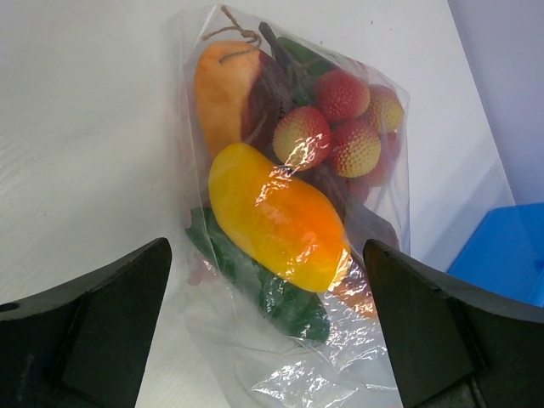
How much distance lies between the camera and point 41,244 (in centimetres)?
19.7

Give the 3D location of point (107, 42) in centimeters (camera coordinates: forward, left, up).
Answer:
(21.8, 11.0, 10.9)

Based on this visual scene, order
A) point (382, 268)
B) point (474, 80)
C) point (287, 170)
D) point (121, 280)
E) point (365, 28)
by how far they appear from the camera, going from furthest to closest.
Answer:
point (474, 80) > point (365, 28) > point (287, 170) > point (382, 268) > point (121, 280)

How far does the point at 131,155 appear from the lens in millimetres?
227

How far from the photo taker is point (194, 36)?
0.832 ft

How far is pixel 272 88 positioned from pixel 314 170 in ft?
0.194

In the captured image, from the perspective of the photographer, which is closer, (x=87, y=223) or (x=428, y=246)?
(x=87, y=223)

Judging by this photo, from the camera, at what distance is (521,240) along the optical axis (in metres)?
0.445

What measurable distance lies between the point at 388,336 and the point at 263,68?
17.1 centimetres

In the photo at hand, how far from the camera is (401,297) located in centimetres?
11.1

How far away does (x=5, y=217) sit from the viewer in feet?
0.614

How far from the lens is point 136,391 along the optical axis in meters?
0.113

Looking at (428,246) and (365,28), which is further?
(428,246)

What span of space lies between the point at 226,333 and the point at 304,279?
0.299 feet

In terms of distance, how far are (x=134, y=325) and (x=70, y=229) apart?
5.00 inches

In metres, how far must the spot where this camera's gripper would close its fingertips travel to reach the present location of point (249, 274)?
0.084

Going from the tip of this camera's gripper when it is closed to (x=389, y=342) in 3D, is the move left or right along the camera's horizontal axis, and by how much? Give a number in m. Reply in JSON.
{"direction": "right", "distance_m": 0.045}

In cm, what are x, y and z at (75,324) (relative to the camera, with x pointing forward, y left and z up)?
(7.7, 4.7, -2.8)

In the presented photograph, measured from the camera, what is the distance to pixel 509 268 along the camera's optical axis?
41.2 cm

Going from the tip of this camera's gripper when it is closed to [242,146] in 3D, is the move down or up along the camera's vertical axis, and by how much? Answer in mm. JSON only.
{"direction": "up", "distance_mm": 57}

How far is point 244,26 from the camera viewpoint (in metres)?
0.280

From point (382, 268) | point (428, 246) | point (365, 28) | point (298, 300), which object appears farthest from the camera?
point (428, 246)

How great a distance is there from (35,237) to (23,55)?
0.351ft

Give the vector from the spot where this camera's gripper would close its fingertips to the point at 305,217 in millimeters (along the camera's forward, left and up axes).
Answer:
(58, -22, 13)

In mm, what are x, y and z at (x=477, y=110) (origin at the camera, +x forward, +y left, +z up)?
(535, -333, 158)

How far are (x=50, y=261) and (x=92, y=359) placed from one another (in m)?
0.145

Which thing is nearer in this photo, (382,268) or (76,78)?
(382,268)
